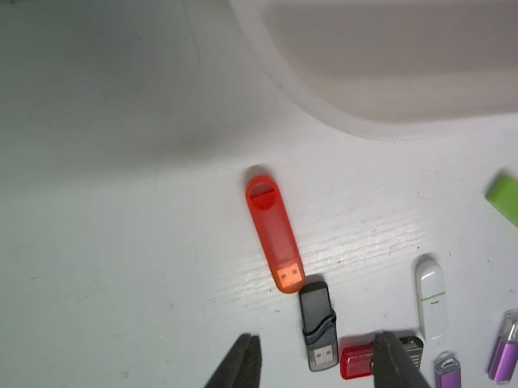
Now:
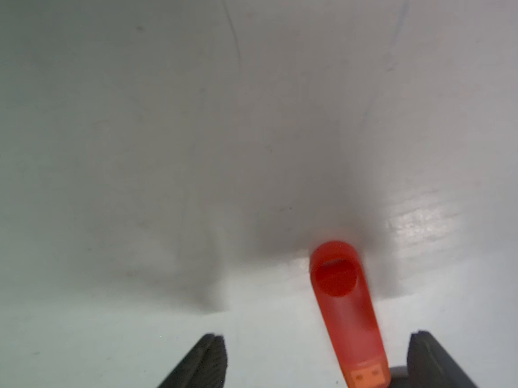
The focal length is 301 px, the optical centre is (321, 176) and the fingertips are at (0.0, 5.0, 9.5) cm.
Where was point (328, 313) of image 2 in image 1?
[260, 223]
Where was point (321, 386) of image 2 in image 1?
[258, 293]
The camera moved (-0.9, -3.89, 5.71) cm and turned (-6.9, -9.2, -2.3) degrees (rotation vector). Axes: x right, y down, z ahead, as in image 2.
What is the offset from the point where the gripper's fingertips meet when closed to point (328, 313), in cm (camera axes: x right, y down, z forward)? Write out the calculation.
In image 1: (260, 223)
Lens distortion: small
Without the rotation = (260, 223) rotated by (6.9, 9.2, 2.3) degrees = (309, 184)
Parallax in y = 184 - 313 = -129 px
Pixels from centre = 184 - 176 = 8 px
Depth = (focal length * move down - pixels from centre * move ahead) / parallax = (301 * (-3.89) - 8 * 5.71) / (-129) = (-1170.89 - 45.68) / (-129) = -1216.57 / (-129) = 9.4 cm
Right of the camera ~ 0.2 cm
Down from the camera ~ 4.0 cm
Offset = (right, down, depth) - fingertips = (0.2, 4.0, 9.4) - (0.0, 5.0, 9.5) = (0.2, -1.0, -0.1) cm
If I closed now, would that point be between the fingertips? yes
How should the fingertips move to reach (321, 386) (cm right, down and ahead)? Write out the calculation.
In image 1: (258, 293)
Lens distortion: small
Without the rotation = (258, 293) rotated by (6.9, 9.2, 2.3) degrees = (305, 249)
Parallax in y = 249 - 386 = -137 px
Pixels from centre = 249 - 176 = 73 px
Depth = (focal length * move down - pixels from centre * move ahead) / parallax = (301 * (-3.89) - 73 * 5.71) / (-137) = (-1170.89 - 416.83) / (-137) = -1587.72 / (-137) = 11.6 cm
Right of the camera ~ 0.0 cm
Down from the camera ~ 7.6 cm
Offset = (right, down, depth) - fingertips = (0.0, 7.6, 11.6) - (0.0, 5.0, 9.5) = (0.0, 2.6, 2.1) cm
If I closed now, would that point be between the fingertips? no
